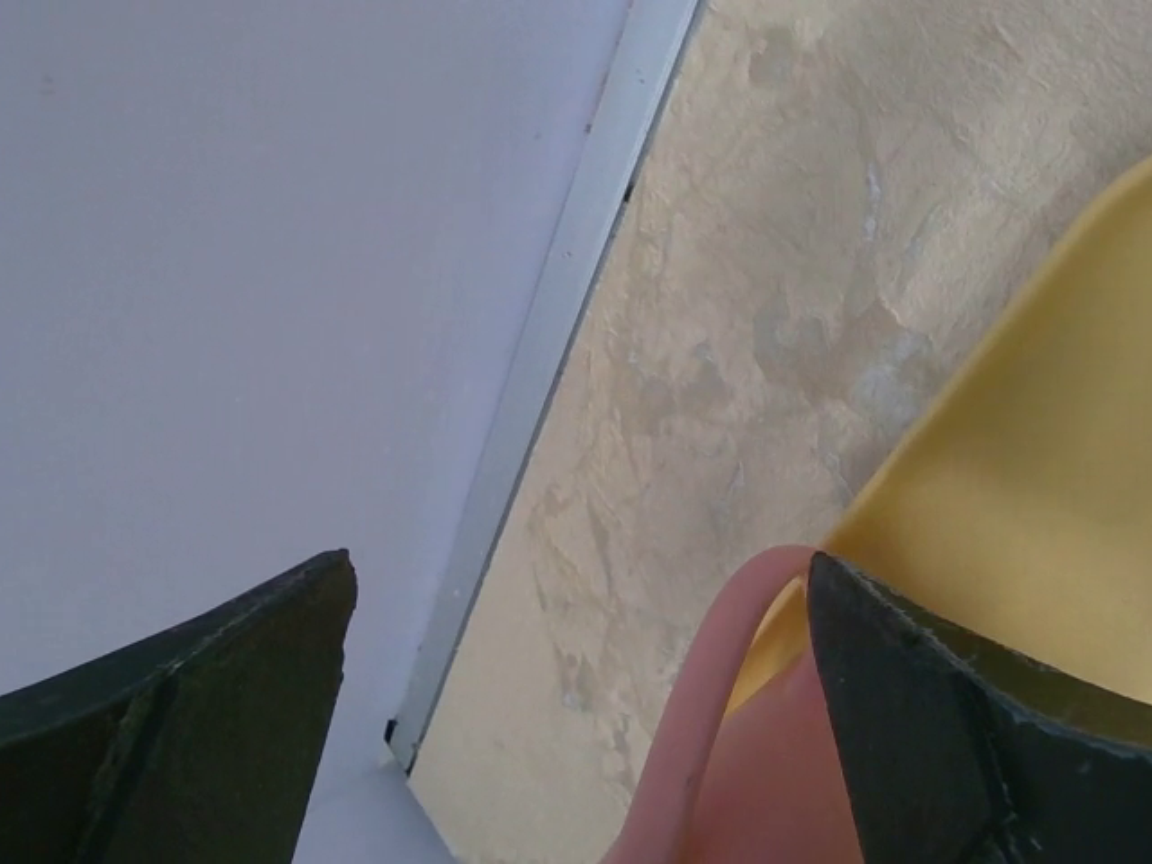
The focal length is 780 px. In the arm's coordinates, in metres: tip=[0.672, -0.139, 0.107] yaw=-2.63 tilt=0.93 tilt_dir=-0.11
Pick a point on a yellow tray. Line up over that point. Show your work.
Yellow tray: pixel (1116, 504)
Spot straight below the gripper: (804, 467)
Error right in the image ≈ 0.069 m
Error up in the image ≈ 0.014 m (measured in the arm's xy plane; from this camera angle, the point appears below the landing spot)
Image right, in the arm's axes = (cos(yaw), sin(yaw)) = (cos(-2.63), sin(-2.63)) = (-0.872, -0.490)
Image up, in the arm's axes = (-sin(yaw), cos(yaw)) = (0.490, -0.872)
Move = error right × image right + error up × image up = 0.069 × (-0.872, -0.490) + 0.014 × (0.490, -0.872) = (-0.053, -0.046) m
Target = tip + move = (0.672, -0.139) + (-0.053, -0.046) = (0.619, -0.185) m
Length of the move = √((-0.053)² + (-0.046)²) = 0.070 m
Lined up before the move (within 0.02 m)? 0.070 ≥ 0.02, so no
